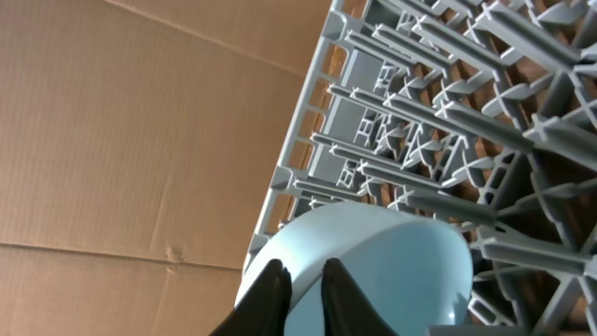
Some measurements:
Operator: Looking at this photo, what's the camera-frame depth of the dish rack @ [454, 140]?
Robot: The dish rack sits about 26.6 cm away.
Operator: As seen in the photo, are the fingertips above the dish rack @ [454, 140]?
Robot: No.
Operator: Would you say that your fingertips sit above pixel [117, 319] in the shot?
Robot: Yes.
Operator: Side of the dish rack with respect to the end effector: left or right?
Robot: Right, as far as I can tell.
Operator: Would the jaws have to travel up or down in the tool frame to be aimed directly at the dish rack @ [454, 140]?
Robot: Move the gripper down.
